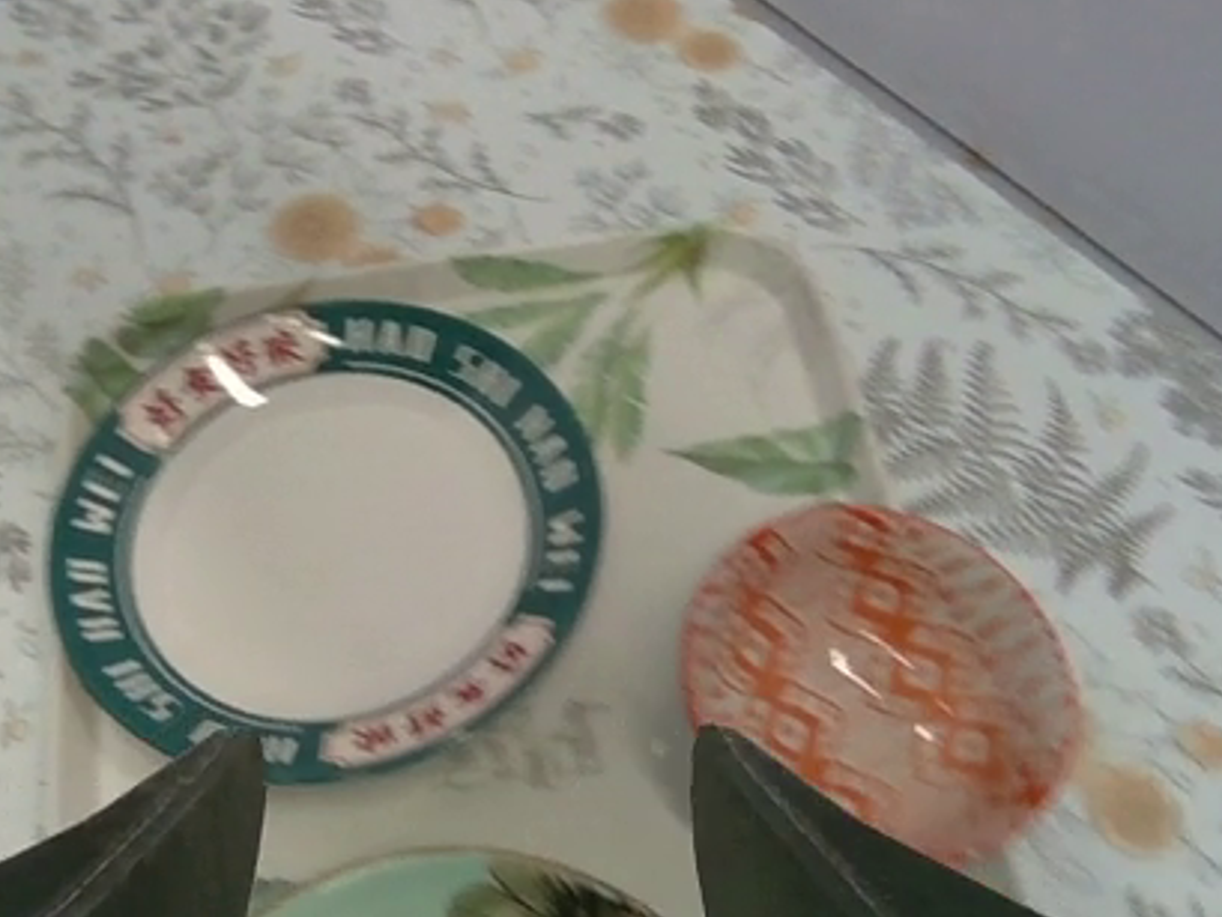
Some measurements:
[INFO] viewer distance to the green-rimmed plate at pixel (327, 533) (inches): 17
[INFO] width (the green-rimmed plate at pixel (327, 533)) (inches): 8
